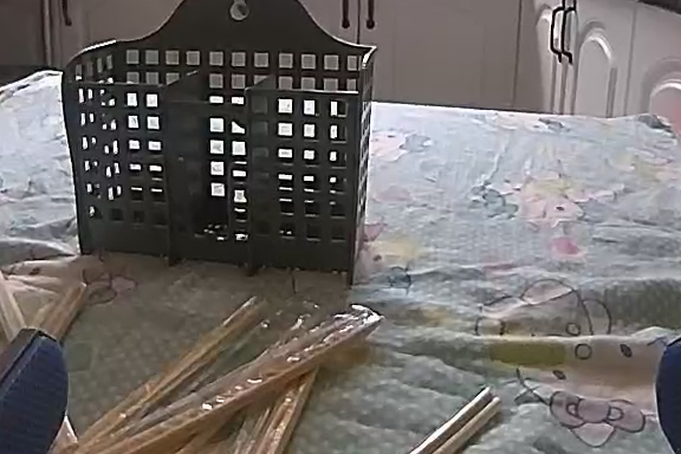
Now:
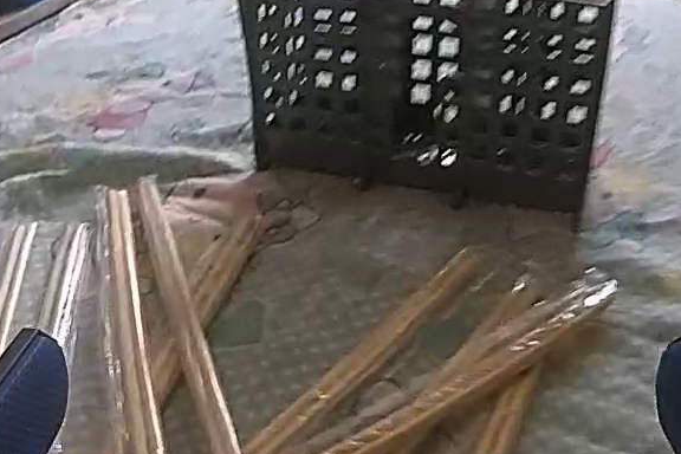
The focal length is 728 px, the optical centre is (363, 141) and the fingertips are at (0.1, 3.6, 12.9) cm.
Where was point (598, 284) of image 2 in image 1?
[362, 315]
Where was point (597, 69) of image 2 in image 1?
[357, 153]
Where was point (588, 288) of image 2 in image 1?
[353, 318]
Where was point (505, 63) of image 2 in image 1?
[283, 154]
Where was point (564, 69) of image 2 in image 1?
[331, 156]
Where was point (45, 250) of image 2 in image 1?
out of view
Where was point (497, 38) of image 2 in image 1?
[275, 134]
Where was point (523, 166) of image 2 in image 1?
[302, 235]
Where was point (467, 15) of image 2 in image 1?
[251, 118]
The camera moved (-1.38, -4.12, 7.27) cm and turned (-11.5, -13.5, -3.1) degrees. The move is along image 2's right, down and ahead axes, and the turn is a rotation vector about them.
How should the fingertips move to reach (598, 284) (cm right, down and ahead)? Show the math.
Same point in image 1: (362, 315)
Lens distortion: large, but it has little effect on this depth
With the camera's turn undone = (362, 315) rotated by (11.5, 13.5, 3.1) degrees = (529, 172)
Shift in y = 172 − 284 = -112 px
Pixels from centre = 172 − 141 = 31 px
Depth = (focal length × move down − pixels from centre × move ahead) ÷ shift = (728 × (-4.12) − 31 × 7.27) ÷ (-112) = (-2999.36 − 225.37) ÷ (-112) = -3224.73 ÷ (-112) = 28.8 cm
Right of the camera ≈ 9.8 cm
Down from the camera ≈ 6.0 cm
Offset = (right, down, depth) − fingertips = (9.8, 6.0, 28.8) − (0.1, 3.6, 12.9) = (9.7, 2.4, 15.9) cm
Between the fingers? no
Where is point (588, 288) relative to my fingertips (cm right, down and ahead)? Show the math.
Same point in image 1: (353, 318)
Lens distortion: small
With the camera's turn undone = (353, 318) rotated by (11.5, 13.5, 3.1) degrees = (520, 174)
Shift in y = 174 − 288 = -114 px
Pixels from centre = 174 − 141 = 33 px
Depth = (focal length × move down − pixels from centre × move ahead) ÷ shift = (728 × (-4.12) − 33 × 7.27) ÷ (-114) = (-2999.36 − 239.91) ÷ (-114) = -3239.27 ÷ (-114) = 28.4 cm
Right of the camera ≈ 9.2 cm
Down from the camera ≈ 6.0 cm
Offset = (right, down, depth) − fingertips = (9.2, 6.0, 28.4) − (0.1, 3.6, 12.9) = (9.1, 2.4, 15.5) cm
Between the fingers? no
